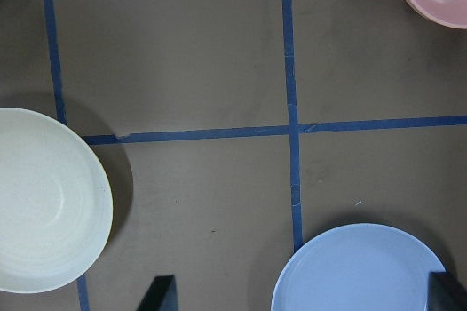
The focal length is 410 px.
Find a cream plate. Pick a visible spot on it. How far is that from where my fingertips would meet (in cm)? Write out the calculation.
Where the fingertips would meet: pixel (299, 283), depth ≈ 16.0 cm
Cream plate: pixel (37, 200), depth ≈ 44.8 cm
Forward = object depth - fingertip depth = 44.8 - 16.0 = 28.8 cm
Right of the fingertips ≈ -26.3 cm
Down from the fingertips ≈ 1.4 cm
Distance = √(forward² + right² + down²) = √(28.8² + (-26.3)² + 1.4²) = 39.0 cm
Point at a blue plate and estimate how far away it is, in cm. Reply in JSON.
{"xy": [360, 289], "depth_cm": 46.8}
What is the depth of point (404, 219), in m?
0.459
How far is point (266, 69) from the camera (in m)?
0.435
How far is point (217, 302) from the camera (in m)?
0.472
